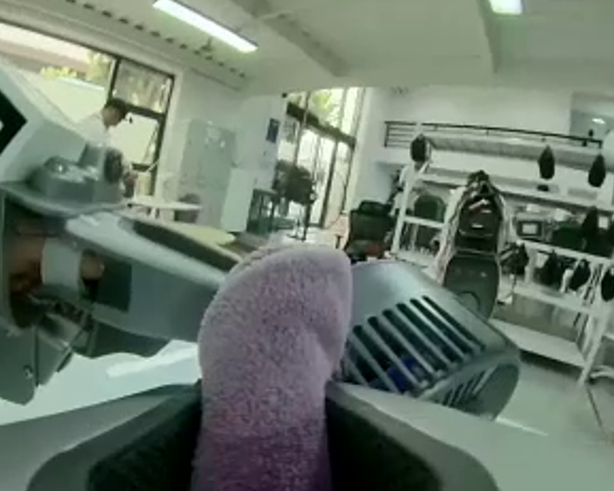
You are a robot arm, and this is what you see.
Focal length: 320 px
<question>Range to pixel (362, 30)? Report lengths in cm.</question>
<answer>300 cm</answer>
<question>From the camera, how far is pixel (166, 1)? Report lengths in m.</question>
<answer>2.20 m</answer>
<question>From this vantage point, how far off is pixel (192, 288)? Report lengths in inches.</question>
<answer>5 in</answer>
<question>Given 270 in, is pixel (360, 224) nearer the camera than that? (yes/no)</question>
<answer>Yes</answer>
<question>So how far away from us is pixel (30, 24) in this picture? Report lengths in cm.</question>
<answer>247 cm</answer>
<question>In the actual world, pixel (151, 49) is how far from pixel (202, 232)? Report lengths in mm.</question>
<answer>3482 mm</answer>
